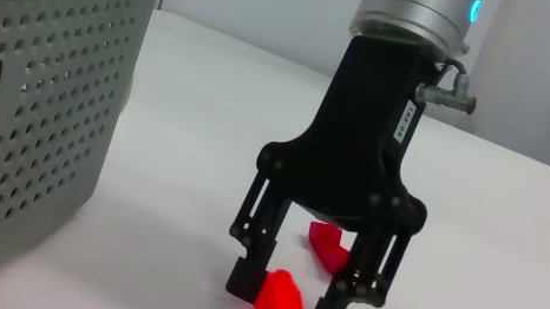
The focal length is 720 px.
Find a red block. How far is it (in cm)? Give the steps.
Pixel: (279, 306)
Edges: (255, 308), (299, 293)
Span in pixels = √((299 - 255)² + (308 - 293)²) = 46 px
Actual span ≈ 2.3 cm
Depth = focal length · actual span / span in pixels = 720 · 2.3 / 46 = 36.0 cm
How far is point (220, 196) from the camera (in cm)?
48.1
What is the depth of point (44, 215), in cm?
35.0
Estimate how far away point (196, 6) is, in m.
0.932
